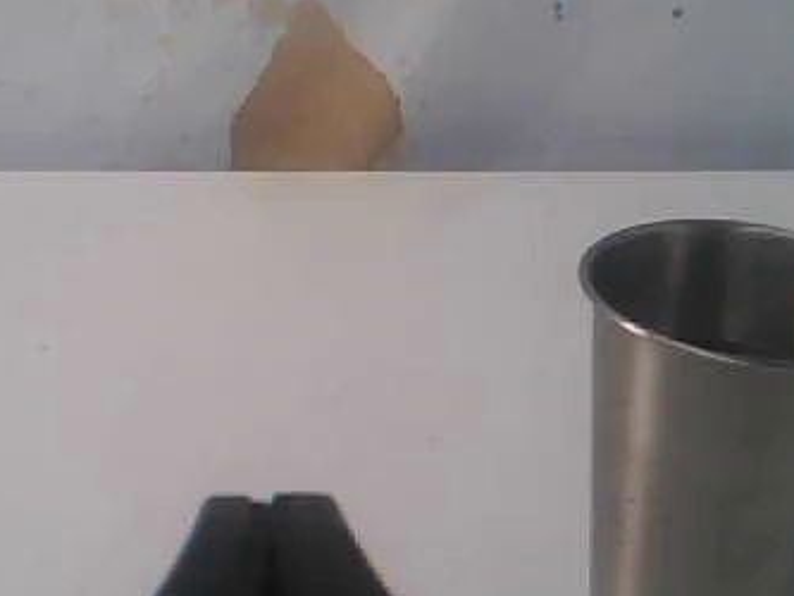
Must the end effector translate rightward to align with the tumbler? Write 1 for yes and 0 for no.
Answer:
1
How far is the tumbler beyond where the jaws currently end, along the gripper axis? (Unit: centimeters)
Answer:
17.1
